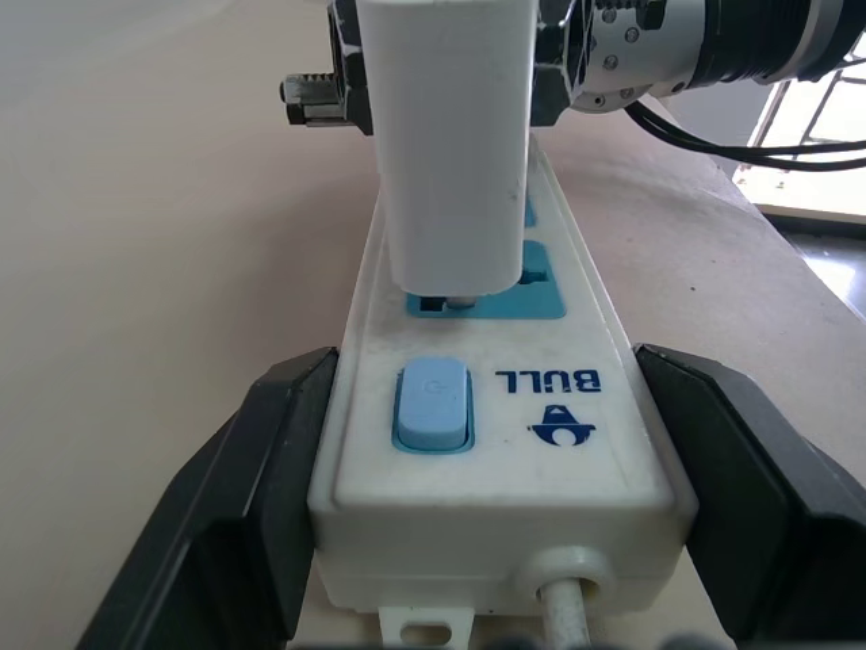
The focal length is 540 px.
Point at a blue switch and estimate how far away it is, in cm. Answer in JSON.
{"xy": [430, 404], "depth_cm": 8.5}
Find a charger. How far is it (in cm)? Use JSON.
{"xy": [453, 134], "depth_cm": 7.4}
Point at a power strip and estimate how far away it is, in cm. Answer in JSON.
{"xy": [493, 459], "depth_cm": 8.0}
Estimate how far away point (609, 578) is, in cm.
7.9
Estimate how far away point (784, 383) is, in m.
0.152
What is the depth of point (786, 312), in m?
0.182
